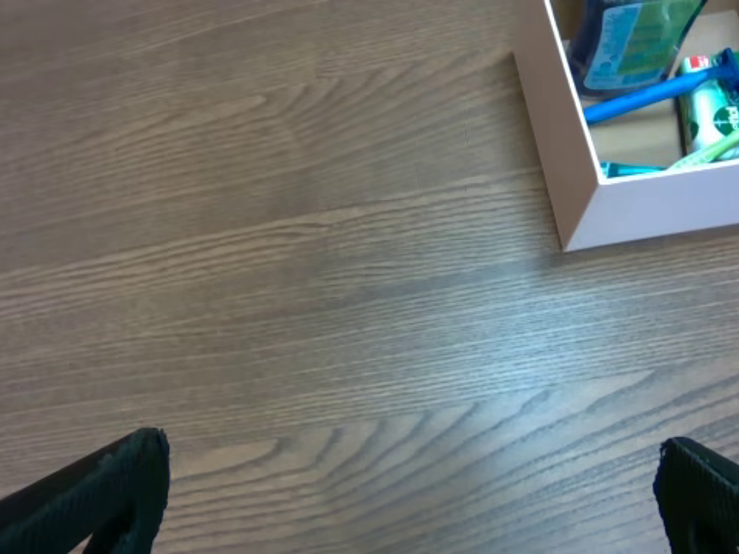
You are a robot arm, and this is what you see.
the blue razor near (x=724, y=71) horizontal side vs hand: right
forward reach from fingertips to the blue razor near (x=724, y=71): 30 cm
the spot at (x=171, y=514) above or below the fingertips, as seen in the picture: below
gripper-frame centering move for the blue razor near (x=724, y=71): 21 cm to the right, then 5 cm up
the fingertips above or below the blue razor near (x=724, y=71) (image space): below
